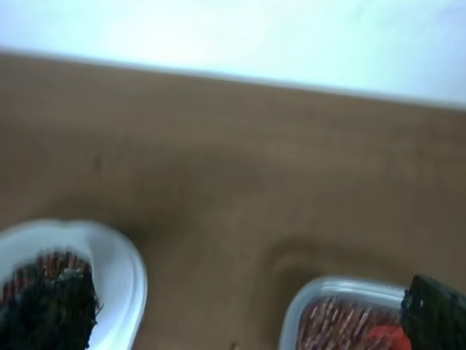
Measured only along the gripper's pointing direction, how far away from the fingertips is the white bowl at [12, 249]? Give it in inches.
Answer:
6.5 in
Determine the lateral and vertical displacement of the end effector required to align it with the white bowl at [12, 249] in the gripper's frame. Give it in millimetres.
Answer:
left by 226 mm, down by 120 mm
